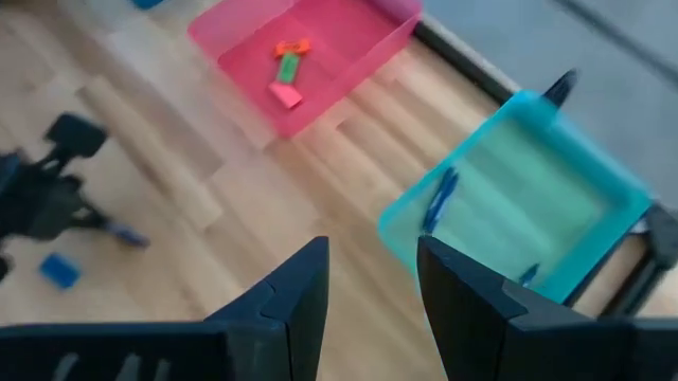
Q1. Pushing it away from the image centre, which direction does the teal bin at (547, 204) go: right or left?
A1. right

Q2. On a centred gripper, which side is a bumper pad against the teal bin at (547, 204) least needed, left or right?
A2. left

